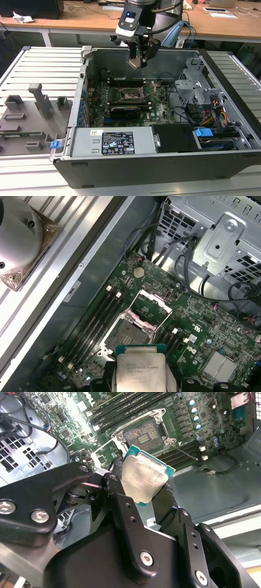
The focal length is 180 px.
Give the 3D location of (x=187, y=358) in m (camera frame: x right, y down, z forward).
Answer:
(0.100, 0.115, 0.310)

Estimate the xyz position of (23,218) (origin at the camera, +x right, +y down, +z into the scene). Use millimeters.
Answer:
(-193, -137, 324)

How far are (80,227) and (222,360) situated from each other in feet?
1.196

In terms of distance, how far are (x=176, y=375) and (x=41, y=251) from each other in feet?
1.109

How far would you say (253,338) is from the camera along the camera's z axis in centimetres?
31.1

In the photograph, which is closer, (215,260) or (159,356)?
(159,356)

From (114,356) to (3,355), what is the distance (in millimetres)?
175

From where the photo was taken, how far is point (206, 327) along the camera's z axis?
0.315 metres

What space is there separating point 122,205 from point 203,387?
17.5 cm

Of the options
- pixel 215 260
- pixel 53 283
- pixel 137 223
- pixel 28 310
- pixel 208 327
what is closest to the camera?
pixel 53 283

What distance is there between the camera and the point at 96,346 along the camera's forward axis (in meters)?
0.315

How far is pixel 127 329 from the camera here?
0.313 m

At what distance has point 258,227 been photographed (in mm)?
248

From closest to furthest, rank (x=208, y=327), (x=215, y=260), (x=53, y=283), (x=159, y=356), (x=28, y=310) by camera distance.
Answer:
(x=159, y=356) → (x=53, y=283) → (x=215, y=260) → (x=208, y=327) → (x=28, y=310)

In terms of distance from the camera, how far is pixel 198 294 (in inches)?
12.32

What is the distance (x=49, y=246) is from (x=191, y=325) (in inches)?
12.42

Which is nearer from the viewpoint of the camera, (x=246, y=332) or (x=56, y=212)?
(x=246, y=332)

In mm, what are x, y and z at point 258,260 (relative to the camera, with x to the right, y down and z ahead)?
(179, -47, 248)

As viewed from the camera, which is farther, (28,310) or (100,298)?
(28,310)

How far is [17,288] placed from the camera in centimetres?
34.8

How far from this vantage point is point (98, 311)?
321 mm

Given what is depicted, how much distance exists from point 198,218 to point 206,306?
151 millimetres

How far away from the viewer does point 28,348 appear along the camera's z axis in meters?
0.172
